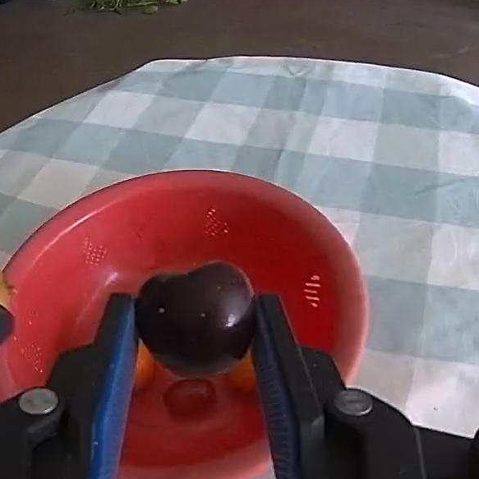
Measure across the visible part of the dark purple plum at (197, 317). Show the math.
Actual size: about 2.6 cm
Edge pixels: (187, 271), (211, 375)
Apparent size = sqrt((211 - 187)^2 + (375 - 271)^2) = 107 px
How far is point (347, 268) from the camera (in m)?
0.239
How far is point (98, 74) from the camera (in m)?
1.600
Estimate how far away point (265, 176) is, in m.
0.384
